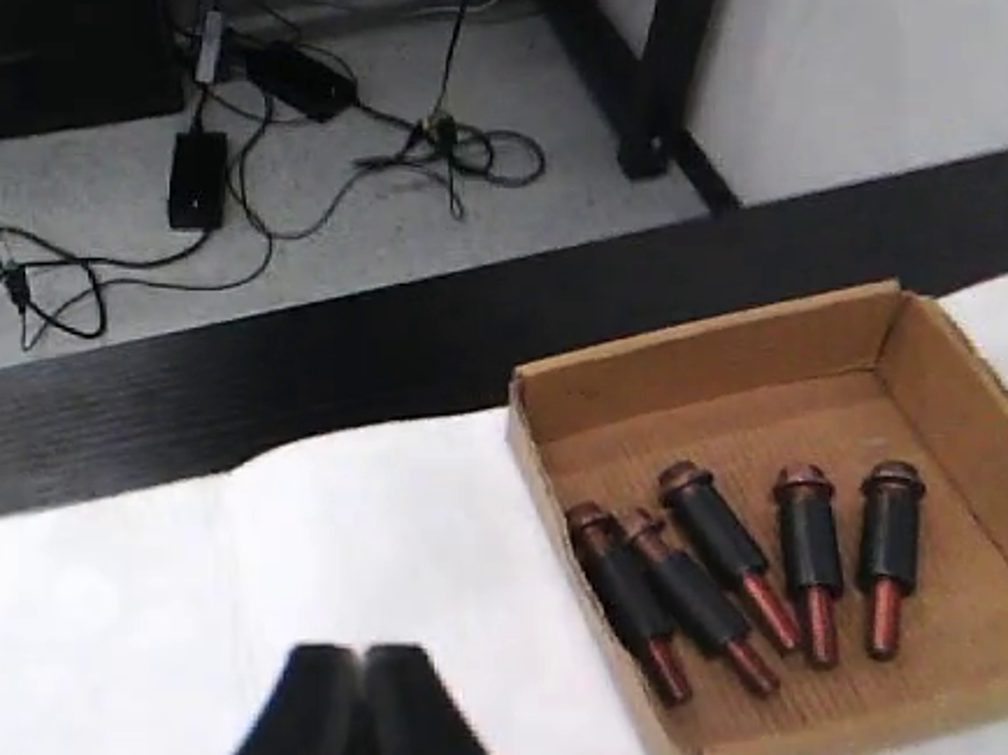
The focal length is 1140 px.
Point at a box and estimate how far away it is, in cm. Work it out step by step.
Position in the image: (707, 393)
Edge pixels: (753, 312), (870, 750)
Apparent size = √((870 − 753)² + (750 − 312)²) = 453 px
Physical size ≈ 16.2 cm
Depth = focal length × physical size ÷ apparent size = 1140 × 16.2 ÷ 453 = 40.8 cm
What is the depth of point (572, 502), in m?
0.415
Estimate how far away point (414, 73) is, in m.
1.753
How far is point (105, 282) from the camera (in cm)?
153.4
